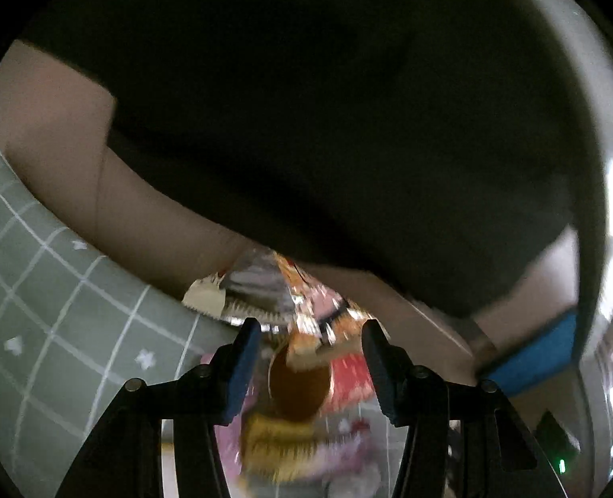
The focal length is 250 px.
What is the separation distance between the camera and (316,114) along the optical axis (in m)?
0.106

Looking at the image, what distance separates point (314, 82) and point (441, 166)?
78 millimetres

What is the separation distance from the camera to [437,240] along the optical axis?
0.460ft

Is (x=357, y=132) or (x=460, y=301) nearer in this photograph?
(x=357, y=132)

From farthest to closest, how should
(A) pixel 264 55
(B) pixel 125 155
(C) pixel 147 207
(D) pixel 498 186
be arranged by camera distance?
(C) pixel 147 207 → (B) pixel 125 155 → (D) pixel 498 186 → (A) pixel 264 55

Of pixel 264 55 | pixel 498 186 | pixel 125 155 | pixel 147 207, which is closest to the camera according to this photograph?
pixel 264 55

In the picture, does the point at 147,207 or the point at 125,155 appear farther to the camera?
the point at 147,207

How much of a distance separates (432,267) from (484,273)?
5.0 cm

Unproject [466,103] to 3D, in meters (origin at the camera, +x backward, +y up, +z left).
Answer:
(-0.089, 0.075, -0.081)

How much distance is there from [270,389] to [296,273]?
101mm

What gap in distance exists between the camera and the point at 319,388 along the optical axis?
6.39 inches

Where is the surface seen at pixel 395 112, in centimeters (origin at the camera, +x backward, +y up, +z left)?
(-10.0, 6.6, -4.3)

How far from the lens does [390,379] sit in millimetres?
75

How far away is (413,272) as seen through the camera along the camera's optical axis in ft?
0.525

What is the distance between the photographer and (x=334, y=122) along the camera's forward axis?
108 millimetres

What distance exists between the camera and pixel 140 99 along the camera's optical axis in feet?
0.350

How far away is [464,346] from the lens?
24.8 cm

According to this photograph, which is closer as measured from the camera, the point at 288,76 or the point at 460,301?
the point at 288,76

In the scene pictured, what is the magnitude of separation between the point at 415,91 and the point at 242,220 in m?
0.129

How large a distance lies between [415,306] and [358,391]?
0.094 meters

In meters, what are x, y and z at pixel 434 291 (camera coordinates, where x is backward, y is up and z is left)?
(-0.171, -0.033, -0.101)

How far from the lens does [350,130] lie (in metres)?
0.109

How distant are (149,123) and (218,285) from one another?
0.446ft
